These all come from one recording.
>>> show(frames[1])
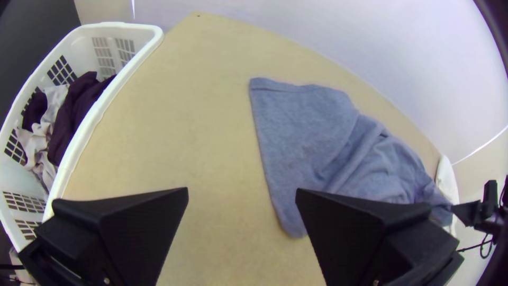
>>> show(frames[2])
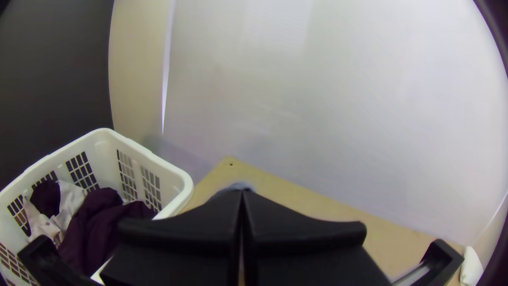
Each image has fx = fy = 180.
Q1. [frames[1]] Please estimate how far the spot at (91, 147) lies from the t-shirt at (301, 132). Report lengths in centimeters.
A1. 32.0

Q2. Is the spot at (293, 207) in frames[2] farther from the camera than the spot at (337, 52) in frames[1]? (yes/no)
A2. no

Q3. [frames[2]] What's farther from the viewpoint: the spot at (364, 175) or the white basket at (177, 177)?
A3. spot at (364, 175)

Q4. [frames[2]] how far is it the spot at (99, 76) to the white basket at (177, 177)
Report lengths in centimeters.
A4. 95.3

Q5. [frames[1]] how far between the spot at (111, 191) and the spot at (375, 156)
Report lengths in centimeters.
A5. 43.0

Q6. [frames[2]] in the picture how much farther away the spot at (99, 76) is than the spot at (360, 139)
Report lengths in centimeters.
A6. 36.9

